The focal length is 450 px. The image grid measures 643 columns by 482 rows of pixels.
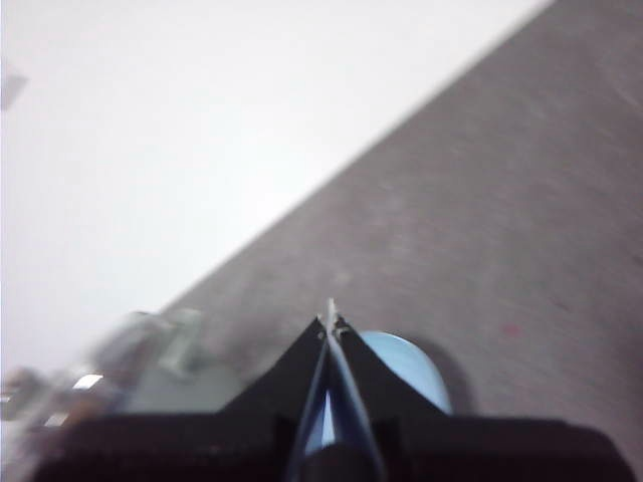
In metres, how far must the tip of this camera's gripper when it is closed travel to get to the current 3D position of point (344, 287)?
0.375

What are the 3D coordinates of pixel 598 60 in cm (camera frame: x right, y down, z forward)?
(27.8, -18.5, 47.0)

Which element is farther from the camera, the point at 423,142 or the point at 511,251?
the point at 423,142

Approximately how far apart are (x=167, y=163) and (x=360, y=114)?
36.2 centimetres

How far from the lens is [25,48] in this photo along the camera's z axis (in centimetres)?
73.5

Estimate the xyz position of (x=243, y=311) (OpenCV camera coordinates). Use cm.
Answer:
(-12.6, 10.6, 66.5)

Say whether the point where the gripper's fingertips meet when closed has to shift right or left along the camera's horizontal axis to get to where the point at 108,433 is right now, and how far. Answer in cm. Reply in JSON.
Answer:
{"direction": "left", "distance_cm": 2.6}

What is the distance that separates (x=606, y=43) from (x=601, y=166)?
0.212m

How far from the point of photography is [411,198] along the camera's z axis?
0.545 metres

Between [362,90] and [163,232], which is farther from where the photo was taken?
[163,232]

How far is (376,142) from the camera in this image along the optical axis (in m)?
0.786

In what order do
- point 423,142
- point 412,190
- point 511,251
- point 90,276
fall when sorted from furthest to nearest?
point 90,276 → point 423,142 → point 412,190 → point 511,251

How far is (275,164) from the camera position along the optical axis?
32.46 inches

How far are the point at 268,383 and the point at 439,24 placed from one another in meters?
0.724

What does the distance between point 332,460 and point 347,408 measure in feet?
0.059

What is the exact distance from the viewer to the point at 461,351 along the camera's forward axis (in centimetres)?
32.6

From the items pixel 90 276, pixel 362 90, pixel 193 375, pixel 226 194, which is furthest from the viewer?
pixel 90 276

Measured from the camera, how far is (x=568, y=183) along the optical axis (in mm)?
370

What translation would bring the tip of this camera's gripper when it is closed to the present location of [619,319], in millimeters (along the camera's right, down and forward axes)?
(166, 20, 127)

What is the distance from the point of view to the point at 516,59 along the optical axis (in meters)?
0.612

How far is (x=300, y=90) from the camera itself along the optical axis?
75.5 cm

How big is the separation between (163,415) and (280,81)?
2.459 ft

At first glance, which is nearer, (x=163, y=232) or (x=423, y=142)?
(x=423, y=142)

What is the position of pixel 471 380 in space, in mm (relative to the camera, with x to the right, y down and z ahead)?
(95, 94, 304)

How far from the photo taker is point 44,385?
1.270ft

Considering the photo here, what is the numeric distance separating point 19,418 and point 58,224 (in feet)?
2.109

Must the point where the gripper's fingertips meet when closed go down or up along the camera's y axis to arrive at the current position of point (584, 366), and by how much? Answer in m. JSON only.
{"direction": "down", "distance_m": 0.045}
